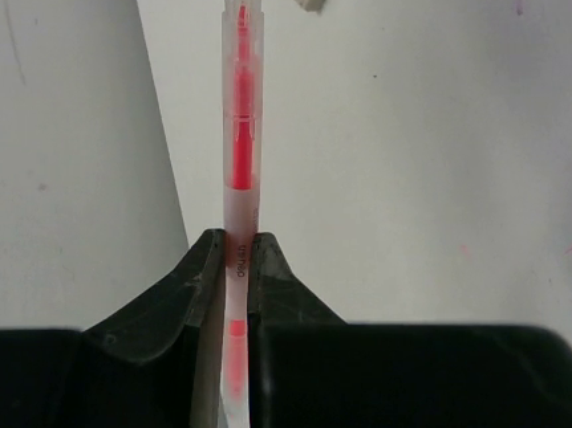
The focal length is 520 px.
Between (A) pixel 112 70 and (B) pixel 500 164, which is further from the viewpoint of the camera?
(A) pixel 112 70

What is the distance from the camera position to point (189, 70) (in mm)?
503

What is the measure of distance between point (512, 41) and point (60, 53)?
1.900 feet

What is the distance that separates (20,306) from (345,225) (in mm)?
403

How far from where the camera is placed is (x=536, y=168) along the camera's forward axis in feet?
0.700

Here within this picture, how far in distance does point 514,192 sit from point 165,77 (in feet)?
1.436

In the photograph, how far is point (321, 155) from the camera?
0.337m

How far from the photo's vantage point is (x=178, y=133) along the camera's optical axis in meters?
0.551

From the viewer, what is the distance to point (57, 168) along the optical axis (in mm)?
598

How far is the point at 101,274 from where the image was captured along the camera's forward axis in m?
0.593

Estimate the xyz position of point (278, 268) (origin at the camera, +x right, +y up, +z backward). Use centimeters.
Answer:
(-0.2, -1.2, -11.4)

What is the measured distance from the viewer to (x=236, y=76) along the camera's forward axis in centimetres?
12.2

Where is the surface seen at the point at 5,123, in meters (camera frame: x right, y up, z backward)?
(-0.328, 0.105, -0.583)

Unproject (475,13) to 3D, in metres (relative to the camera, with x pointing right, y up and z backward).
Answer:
(0.083, 0.087, -0.225)

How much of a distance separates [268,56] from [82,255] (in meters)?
0.349

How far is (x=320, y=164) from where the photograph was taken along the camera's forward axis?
1.115 feet

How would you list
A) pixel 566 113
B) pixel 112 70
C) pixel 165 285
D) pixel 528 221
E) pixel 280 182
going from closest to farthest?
pixel 165 285, pixel 566 113, pixel 528 221, pixel 280 182, pixel 112 70

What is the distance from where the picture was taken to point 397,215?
286mm

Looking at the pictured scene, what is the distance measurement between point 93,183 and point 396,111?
446 millimetres

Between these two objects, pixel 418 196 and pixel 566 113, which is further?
pixel 418 196

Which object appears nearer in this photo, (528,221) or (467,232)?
(528,221)

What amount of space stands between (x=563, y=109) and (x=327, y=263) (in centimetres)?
18.2

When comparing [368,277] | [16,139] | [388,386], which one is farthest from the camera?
[16,139]
